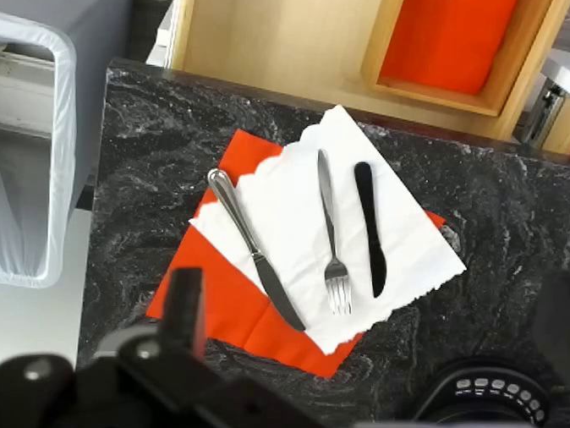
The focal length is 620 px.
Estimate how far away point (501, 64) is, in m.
0.699
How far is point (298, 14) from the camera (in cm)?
69.7
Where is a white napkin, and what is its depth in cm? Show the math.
Location: (277, 190)
Endpoints: (280, 277), (403, 185)
Size in pixels = √((403 - 280)² + (277 - 185)²) = 154 px
True size ≈ 16.6 cm
Distance from the camera = focal length · true size / size in pixels = 620 · 16.6 / 154 = 66.8 cm
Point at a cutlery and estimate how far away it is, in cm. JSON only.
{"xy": [338, 283], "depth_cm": 69.3}
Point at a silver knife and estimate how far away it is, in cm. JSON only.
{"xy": [221, 188], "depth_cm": 62.8}
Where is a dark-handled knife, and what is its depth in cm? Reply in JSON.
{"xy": [364, 178], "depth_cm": 62.8}
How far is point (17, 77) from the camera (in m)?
1.137
